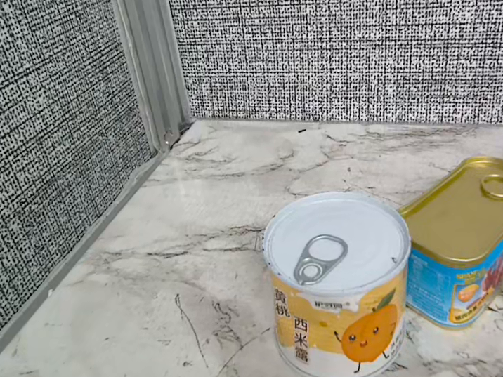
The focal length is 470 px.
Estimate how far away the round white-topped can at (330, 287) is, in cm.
22.1
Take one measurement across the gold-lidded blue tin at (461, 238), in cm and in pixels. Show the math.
Actual size: about 10.5 cm
Opposite edges: (433, 323), (490, 157)
Size in pixels = sqrt((490 - 433)^2 + (323 - 157)^2) = 176 px
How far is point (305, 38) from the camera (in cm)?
49.0
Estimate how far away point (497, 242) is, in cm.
24.4
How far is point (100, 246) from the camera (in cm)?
34.3
